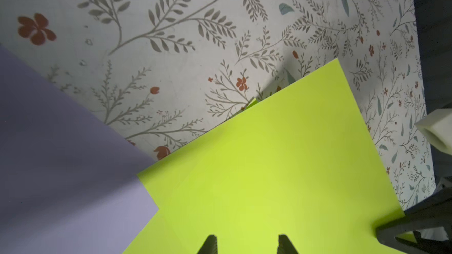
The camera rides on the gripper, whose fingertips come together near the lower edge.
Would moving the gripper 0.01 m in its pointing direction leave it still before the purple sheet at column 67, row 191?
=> Yes.
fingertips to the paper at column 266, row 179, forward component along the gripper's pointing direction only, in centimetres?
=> 6.4 cm.
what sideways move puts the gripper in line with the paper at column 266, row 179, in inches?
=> Right 0.7 in.
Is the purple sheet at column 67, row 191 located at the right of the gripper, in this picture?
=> No.
